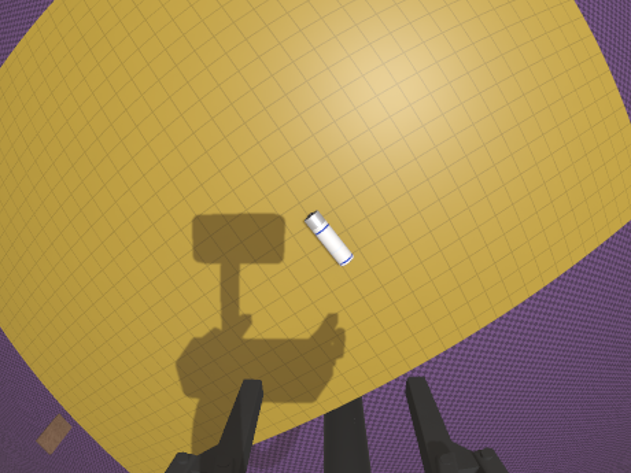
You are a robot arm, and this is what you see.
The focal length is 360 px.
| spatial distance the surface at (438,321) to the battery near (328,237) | 5.4 inches |
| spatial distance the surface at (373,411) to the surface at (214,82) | 57.8 inches |
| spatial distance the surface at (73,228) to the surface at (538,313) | 61.1 inches |
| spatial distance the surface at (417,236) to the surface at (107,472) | 94.7 inches |
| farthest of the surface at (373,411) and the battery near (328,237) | the surface at (373,411) |
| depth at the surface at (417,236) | 11.9 inches |
